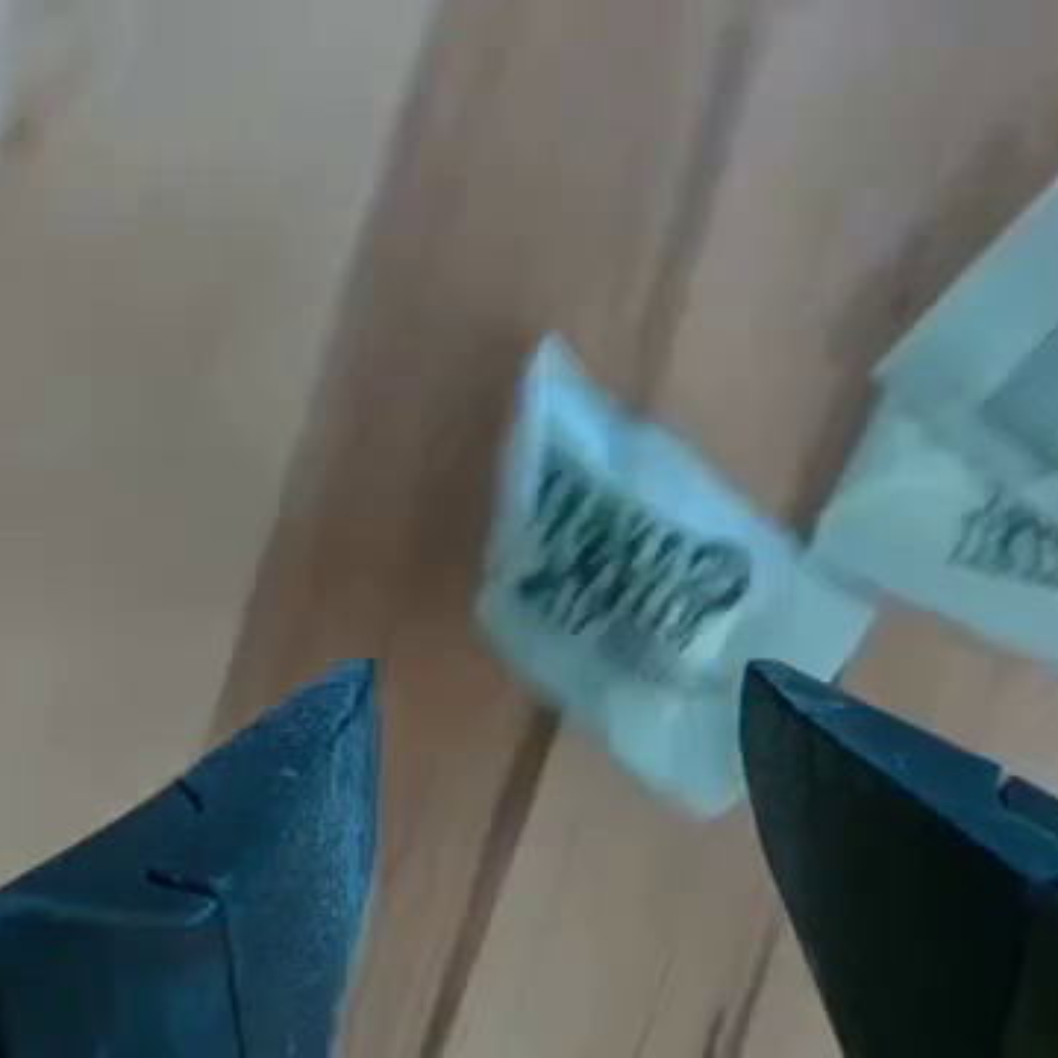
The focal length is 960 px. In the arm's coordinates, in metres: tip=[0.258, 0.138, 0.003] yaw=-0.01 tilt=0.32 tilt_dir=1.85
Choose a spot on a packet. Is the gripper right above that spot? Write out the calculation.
Packet: pixel (639, 601)
Where the gripper would land: (572, 674)
Gap right in the picture ≈ 0.009 m
Gap up in the picture ≈ 0.010 m
Picture right, in the arm's axes = (cos(yaw), sin(yaw)) = (cos(-0.01), sin(-0.01)) = (1.000, -0.010)
Picture up, in the arm's axes = (-sin(yaw), cos(yaw)) = (0.010, 1.000)
Move = gap right · picture right + gap up · picture up = 0.009 · (1.000, -0.010) + 0.010 · (0.010, 1.000) = (0.009, 0.010) m
Target = tip + move = (0.258, 0.138) + (0.009, 0.010) = (0.267, 0.148) m
Length of the move = √(0.009² + 0.010²) = 0.013 m
Lined up (within 0.02 m)? 0.013 < 0.02, so yes
